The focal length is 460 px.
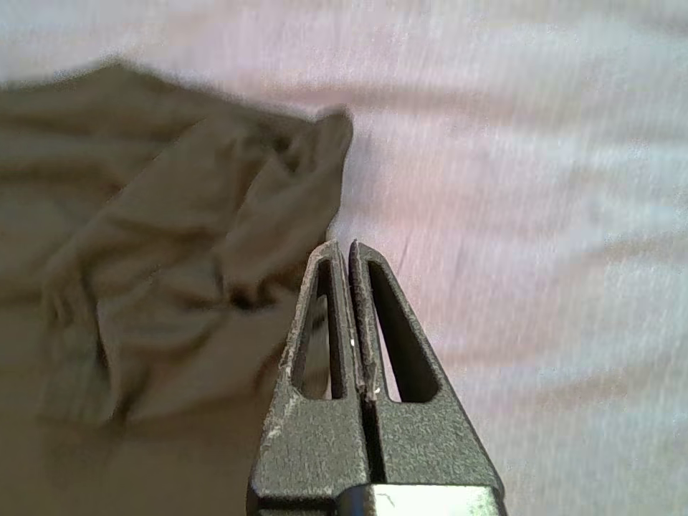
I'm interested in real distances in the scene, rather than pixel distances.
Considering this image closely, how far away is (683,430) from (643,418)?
16 mm

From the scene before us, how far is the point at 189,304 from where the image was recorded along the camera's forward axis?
0.230 metres

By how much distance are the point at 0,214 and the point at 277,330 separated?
0.189 m

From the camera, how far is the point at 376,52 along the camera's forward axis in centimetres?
24.8

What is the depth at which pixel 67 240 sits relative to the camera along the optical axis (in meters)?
0.246

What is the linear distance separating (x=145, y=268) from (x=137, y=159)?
0.210ft

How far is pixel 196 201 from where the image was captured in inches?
9.21

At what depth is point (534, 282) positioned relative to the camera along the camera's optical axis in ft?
0.758

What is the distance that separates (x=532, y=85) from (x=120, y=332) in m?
0.244

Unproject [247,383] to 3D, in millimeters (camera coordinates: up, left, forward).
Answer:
(-61, 48, 221)

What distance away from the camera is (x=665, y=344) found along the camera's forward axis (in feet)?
0.721

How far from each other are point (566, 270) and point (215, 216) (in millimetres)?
177

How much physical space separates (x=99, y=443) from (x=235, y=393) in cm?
8.2

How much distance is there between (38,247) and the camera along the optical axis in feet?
0.809

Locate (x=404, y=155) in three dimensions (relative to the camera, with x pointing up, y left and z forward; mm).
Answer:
(54, -31, 248)

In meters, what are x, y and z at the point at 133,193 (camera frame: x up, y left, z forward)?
(0.034, 0.113, 0.237)

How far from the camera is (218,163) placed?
23.7cm

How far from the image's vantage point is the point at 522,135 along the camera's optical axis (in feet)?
0.792
